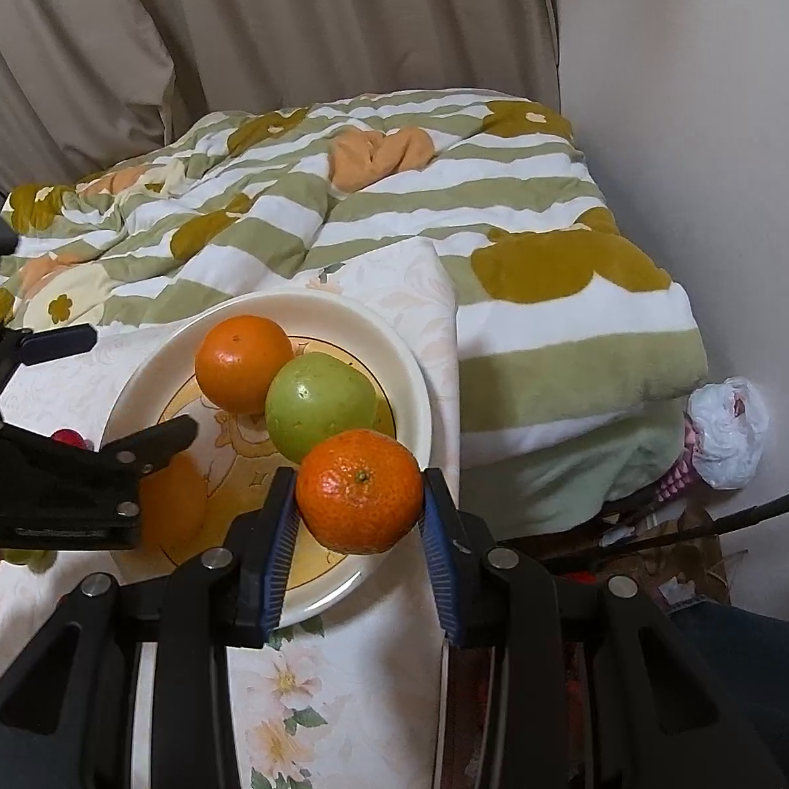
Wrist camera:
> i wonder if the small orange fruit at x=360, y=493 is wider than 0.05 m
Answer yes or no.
No
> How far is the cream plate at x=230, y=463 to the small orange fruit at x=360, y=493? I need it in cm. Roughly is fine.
About 15 cm
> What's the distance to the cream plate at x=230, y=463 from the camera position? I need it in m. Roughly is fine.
About 0.23 m
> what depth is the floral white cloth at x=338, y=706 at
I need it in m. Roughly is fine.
About 0.15 m
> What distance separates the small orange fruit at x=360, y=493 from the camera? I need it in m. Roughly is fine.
About 0.10 m
